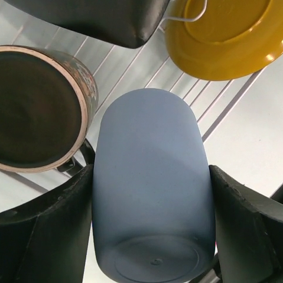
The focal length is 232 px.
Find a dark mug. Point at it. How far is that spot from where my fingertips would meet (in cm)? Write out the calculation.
Where the fingertips would meet: pixel (154, 171), depth ~ 14.9 cm
Dark mug: pixel (22, 111), depth ~ 18.5 cm
Ahead = object depth - fingertip depth = 18.5 - 14.9 = 3.6 cm
Right of the fingertips ~ -10.7 cm
Down from the fingertips ~ -4.3 cm
Straight-line distance = sqrt(ahead**2 + right**2 + down**2) = sqrt(3.6**2 + (-10.7)**2 + (-4.3)**2) = 12.1 cm
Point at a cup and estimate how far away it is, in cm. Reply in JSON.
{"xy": [146, 135], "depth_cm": 12.3}
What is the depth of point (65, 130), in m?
0.196
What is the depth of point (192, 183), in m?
0.110
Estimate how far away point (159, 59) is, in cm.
30.9
